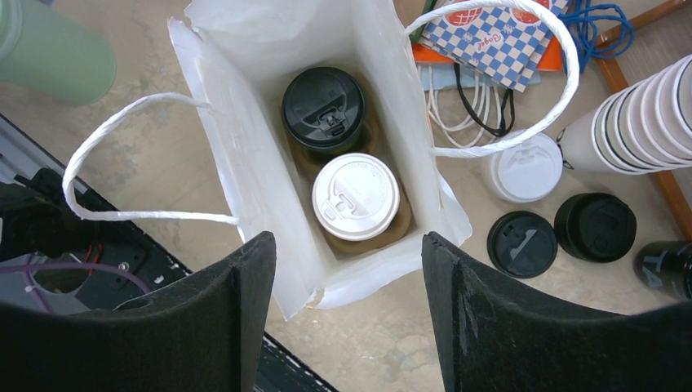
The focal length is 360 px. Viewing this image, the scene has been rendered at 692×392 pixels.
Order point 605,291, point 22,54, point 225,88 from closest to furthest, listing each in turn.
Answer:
point 225,88, point 22,54, point 605,291

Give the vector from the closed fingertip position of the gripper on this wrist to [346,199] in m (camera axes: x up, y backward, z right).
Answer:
(0.017, -0.210, -0.005)

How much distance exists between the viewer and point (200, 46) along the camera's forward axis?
9.55 inches

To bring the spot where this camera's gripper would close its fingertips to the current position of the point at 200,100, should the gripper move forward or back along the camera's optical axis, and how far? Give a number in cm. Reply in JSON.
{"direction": "forward", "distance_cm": 7.2}

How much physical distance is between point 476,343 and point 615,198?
1.532 ft

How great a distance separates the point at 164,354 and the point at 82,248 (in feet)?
1.745

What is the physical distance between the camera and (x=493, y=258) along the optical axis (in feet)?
1.535

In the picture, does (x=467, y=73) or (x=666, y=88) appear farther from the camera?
(x=467, y=73)

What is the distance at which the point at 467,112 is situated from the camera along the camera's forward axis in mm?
479

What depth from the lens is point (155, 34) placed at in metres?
0.504

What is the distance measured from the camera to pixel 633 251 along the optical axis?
0.464 metres

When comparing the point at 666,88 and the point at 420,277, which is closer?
the point at 666,88

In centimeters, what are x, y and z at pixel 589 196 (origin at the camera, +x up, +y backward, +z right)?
(0.7, -44.4, 30.0)

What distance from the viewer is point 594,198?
437mm

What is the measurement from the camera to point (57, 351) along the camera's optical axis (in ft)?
0.142

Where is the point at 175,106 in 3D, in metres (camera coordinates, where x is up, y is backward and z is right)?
(0.136, -0.501, -0.253)

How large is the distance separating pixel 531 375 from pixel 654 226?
1.779 feet

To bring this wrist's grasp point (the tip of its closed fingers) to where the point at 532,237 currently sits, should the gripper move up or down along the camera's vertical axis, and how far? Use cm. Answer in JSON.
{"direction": "down", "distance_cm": 3.1}

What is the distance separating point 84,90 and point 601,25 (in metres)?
0.690

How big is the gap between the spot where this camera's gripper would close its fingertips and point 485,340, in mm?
79

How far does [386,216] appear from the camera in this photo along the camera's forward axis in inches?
13.90

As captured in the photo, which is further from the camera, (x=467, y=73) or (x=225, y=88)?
(x=467, y=73)

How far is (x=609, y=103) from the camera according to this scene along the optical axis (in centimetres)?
34.9

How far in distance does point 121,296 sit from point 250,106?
14.53 inches

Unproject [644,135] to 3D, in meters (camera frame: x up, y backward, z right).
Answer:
(0.057, -0.301, 0.251)

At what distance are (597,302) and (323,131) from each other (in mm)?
426

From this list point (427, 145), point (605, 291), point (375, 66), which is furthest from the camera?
point (605, 291)
